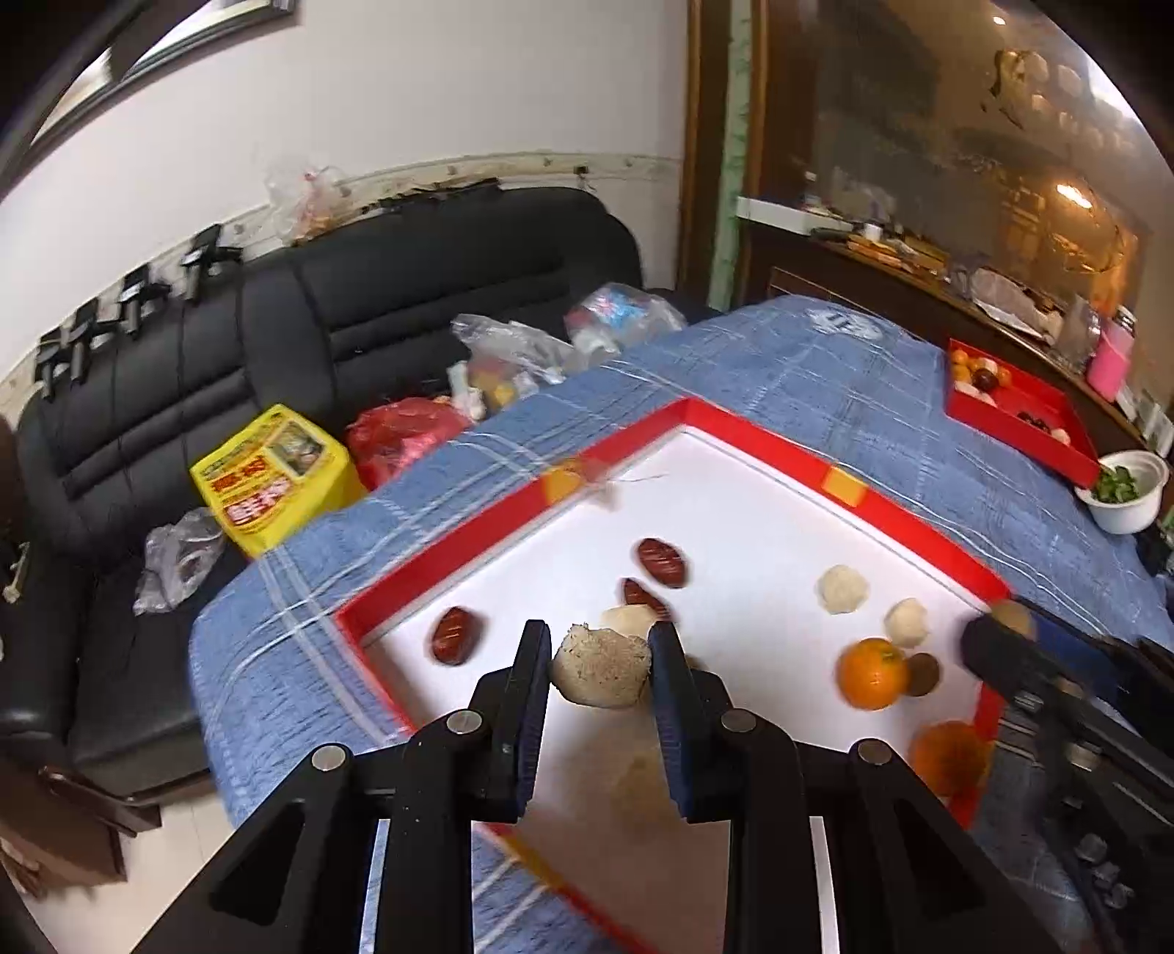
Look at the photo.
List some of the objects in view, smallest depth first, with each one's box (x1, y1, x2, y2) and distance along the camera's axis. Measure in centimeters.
- orange fruit: [836, 638, 909, 710], 15.3 cm
- brown nut: [905, 652, 941, 697], 15.9 cm
- brown nut: [430, 607, 483, 666], 17.5 cm
- brown nut: [621, 578, 674, 622], 19.4 cm
- brown nut: [635, 538, 688, 589], 20.9 cm
- red and white tray: [336, 398, 1009, 954], 22.9 cm
- yellow bag: [190, 404, 365, 557], 59.6 cm
- red plastic bag: [346, 398, 470, 490], 66.0 cm
- clear plastic bag: [265, 157, 349, 245], 67.8 cm
- clear plastic bag: [451, 314, 587, 385], 80.9 cm
- clear plastic bag: [564, 283, 687, 365], 87.6 cm

